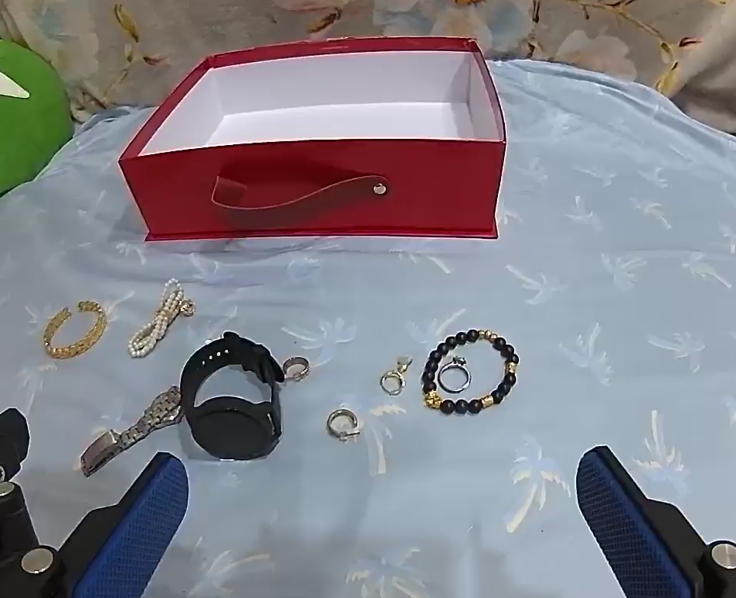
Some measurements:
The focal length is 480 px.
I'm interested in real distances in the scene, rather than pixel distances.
I'm wondering how far point (87, 399) is from point (488, 230).

34.4 cm

Let me know the depth of point (727, 341).

30.1 cm

What depth would a depth sensor at the camera report for point (126, 102)?

66.8 cm

Am I right that point (490, 59) is closer to the camera than point (87, 399), or not? True or false?

false

Which is closer to the camera if you compare point (488, 230) and point (108, 58)?

point (488, 230)

